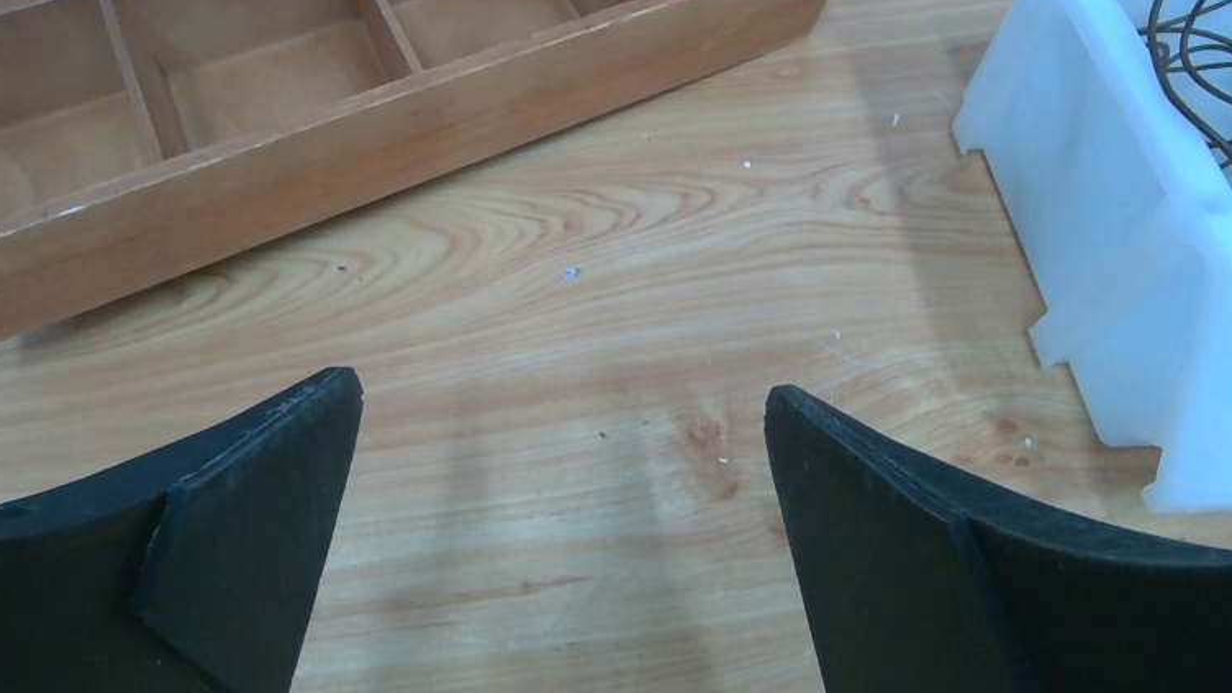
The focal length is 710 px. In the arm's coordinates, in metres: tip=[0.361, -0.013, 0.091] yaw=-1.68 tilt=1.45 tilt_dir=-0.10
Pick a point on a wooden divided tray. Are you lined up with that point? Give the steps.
Wooden divided tray: pixel (141, 9)
Where the gripper would land if it went straight down: (590, 508)
Gap right in the picture ≈ -0.156 m
Gap up in the picture ≈ 0.159 m
Picture right, in the arm's axes = (cos(yaw), sin(yaw)) = (cos(-1.68), sin(-1.68)) = (-0.109, -0.994)
Picture up, in the arm's axes = (-sin(yaw), cos(yaw)) = (0.994, -0.109)
Move = gap right × picture right + gap up × picture up = -0.156 × (-0.109, -0.994) + 0.159 × (0.994, -0.109) = (0.175, 0.138) m
Goal = tip + move = (0.361, -0.013) + (0.175, 0.138) = (0.536, 0.125) m
Length of the move = √(0.175² + 0.138²) = 0.223 m
Lined up (within 0.02 m)? 0.223 ≥ 0.02, so no
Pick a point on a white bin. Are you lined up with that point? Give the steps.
White bin: pixel (1129, 221)
Where the gripper would land if it went straight down: (590, 508)
Gap right in the picture ≈ 0.143 m
Gap up in the picture ≈ 0.052 m
Picture right, in the arm's axes = (cos(yaw), sin(yaw)) = (cos(-1.68), sin(-1.68)) = (-0.109, -0.994)
Picture up, in the arm's axes = (-sin(yaw), cos(yaw)) = (0.994, -0.109)
Move = gap right × picture right + gap up × picture up = 0.143 × (-0.109, -0.994) + 0.052 × (0.994, -0.109) = (0.036, -0.148) m
Goal = tip + move = (0.361, -0.013) + (0.036, -0.148) = (0.397, -0.161) m
Length of the move = √(0.036² + (-0.148)²) = 0.152 m
Lined up (within 0.02 m)? 0.152 ≥ 0.02, so no
